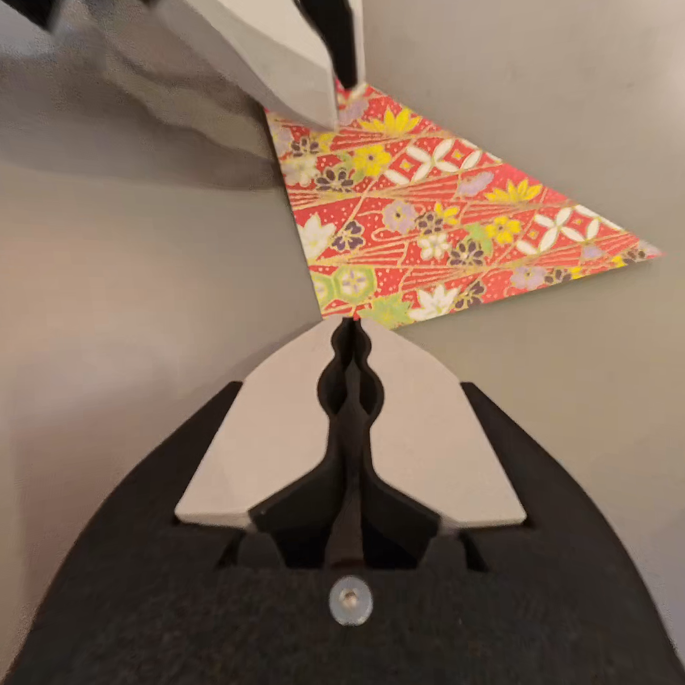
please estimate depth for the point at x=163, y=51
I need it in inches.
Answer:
6.2 inches.
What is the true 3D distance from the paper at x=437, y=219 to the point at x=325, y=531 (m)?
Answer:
0.135 meters.
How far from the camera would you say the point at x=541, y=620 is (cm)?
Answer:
4.6 centimeters.
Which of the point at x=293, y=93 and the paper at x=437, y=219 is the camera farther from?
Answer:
The paper at x=437, y=219.
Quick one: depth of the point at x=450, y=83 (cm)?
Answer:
17.0 centimeters.
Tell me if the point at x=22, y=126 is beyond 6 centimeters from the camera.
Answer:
Yes.
